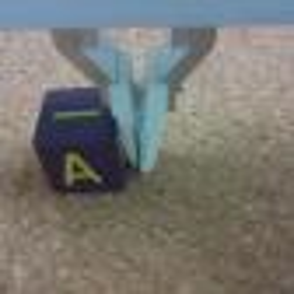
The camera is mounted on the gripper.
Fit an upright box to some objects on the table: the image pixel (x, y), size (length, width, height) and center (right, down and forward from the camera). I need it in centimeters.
- dark purple cube: [75, 138]; [3.6, 3.0, 4.1]; [-2.8, -0.1, 16.9] cm

